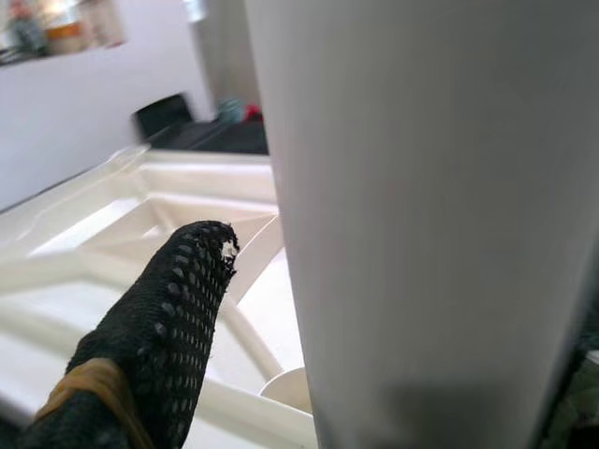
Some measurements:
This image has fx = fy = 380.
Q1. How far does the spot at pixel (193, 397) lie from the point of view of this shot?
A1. The camera sees the spot at pixel (193, 397) at a depth of 6.7 cm.

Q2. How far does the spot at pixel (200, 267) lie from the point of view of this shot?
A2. The camera sees the spot at pixel (200, 267) at a depth of 7.6 cm.

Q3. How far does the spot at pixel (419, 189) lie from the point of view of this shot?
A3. The camera sees the spot at pixel (419, 189) at a depth of 5.0 cm.

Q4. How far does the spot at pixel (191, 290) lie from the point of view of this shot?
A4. The camera sees the spot at pixel (191, 290) at a depth of 7.0 cm.

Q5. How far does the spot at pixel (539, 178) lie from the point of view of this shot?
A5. The camera sees the spot at pixel (539, 178) at a depth of 4.7 cm.

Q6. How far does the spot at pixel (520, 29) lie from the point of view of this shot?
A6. The camera sees the spot at pixel (520, 29) at a depth of 4.2 cm.

